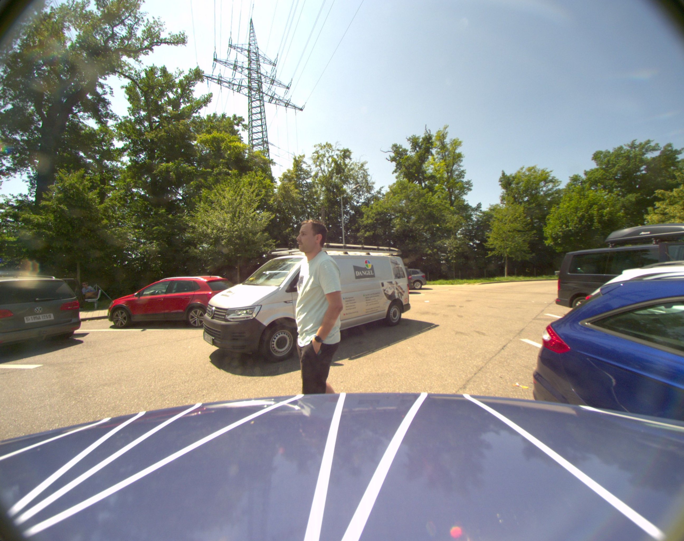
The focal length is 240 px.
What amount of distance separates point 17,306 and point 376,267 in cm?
805

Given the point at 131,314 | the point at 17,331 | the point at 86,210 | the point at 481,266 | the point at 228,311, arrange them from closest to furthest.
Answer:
1. the point at 228,311
2. the point at 17,331
3. the point at 131,314
4. the point at 86,210
5. the point at 481,266

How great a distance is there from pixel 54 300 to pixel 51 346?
48.2 inches

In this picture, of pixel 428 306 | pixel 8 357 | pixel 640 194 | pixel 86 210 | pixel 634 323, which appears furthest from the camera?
pixel 640 194

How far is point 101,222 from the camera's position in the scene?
12.2m

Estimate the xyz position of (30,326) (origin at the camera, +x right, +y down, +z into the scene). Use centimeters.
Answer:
(-652, 111, 500)

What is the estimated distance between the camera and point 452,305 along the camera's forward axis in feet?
34.2

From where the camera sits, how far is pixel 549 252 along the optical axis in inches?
1459

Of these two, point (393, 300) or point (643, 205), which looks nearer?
point (393, 300)

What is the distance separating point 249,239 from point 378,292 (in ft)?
41.0

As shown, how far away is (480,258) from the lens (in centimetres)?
3473

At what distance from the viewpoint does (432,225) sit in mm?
26267

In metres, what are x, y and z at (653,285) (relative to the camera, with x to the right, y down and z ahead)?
(4.11, 0.17, 3.19)

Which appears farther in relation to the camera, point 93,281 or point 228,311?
point 93,281

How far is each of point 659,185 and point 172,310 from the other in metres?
74.3

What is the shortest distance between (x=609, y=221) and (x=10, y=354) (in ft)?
125

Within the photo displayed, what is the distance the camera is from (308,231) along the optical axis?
2483 centimetres

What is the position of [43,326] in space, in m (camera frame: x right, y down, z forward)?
(-6.56, 1.17, 5.26)

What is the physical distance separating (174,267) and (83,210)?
8473 mm

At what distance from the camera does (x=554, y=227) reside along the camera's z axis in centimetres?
2597

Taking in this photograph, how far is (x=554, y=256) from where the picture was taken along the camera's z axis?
37.6 metres

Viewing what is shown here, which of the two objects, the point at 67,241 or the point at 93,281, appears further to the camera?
the point at 93,281

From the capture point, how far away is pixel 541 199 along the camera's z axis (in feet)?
127
